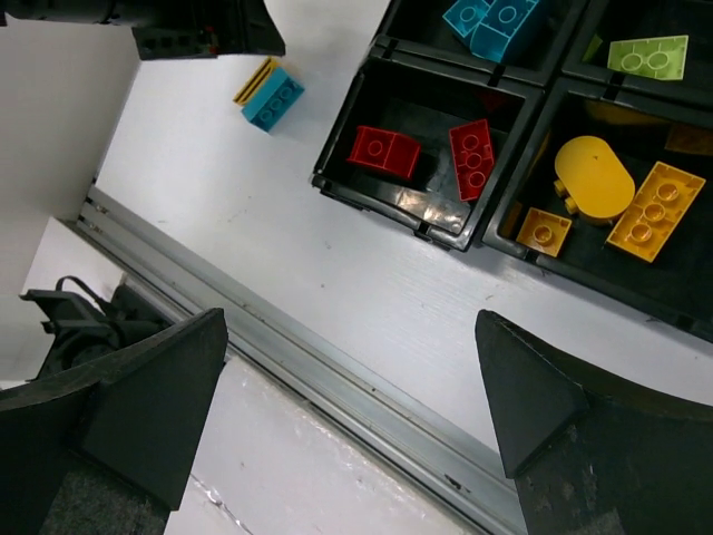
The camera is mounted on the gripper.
- Checking alignment with the blue brick near [279, 94]: does the arm go left or right? Answer in a sentence.
- I'm going with left.
- my fingertips and the lime green brick near [657, 58], less than 19 cm apart? Yes or no?
- no
- Robot self-check: advance 80 cm in gripper direction; still short of the blue brick near [279, 94]? Yes or no?
- no
